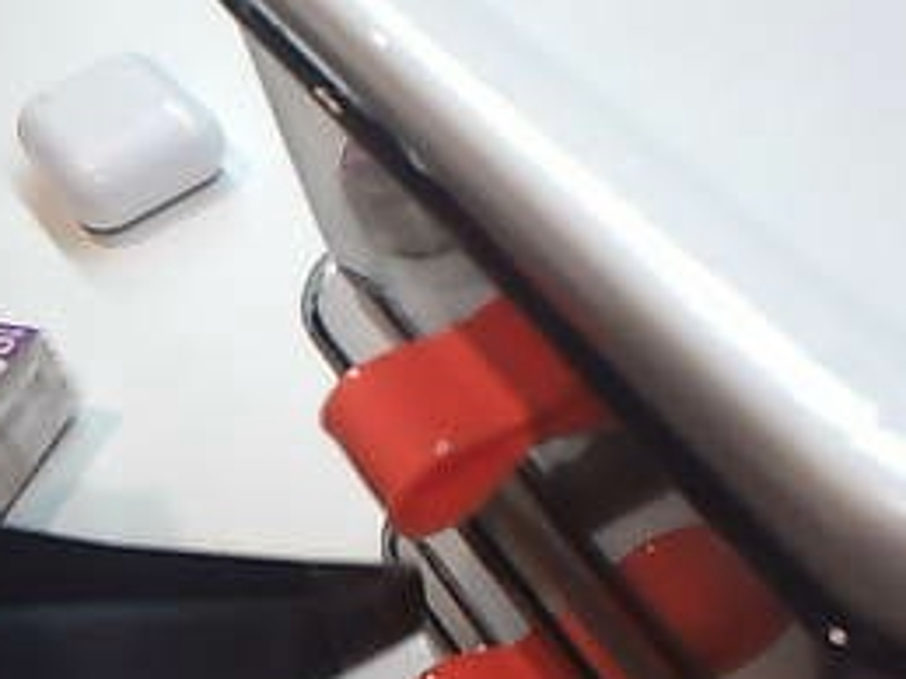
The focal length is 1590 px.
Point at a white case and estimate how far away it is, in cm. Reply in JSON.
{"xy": [124, 141], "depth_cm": 39.0}
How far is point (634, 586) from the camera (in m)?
0.144
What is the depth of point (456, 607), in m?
0.209
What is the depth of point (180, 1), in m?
0.474
